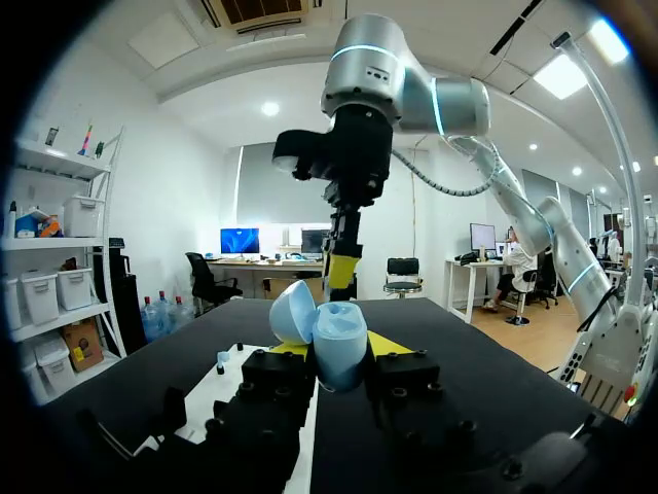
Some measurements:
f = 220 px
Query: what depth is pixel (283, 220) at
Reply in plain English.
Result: I'd say 2929 millimetres.
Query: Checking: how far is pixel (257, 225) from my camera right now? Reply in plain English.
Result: Looks like 2930 millimetres.
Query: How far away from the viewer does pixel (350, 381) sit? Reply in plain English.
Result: Close to 90 millimetres.
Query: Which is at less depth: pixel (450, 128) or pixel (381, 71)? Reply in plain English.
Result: pixel (381, 71)
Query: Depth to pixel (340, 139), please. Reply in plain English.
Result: Depth: 179 millimetres.
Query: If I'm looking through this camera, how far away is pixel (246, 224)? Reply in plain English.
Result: It's about 2932 millimetres away.
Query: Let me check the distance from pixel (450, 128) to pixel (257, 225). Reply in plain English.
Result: Looks like 3005 millimetres.
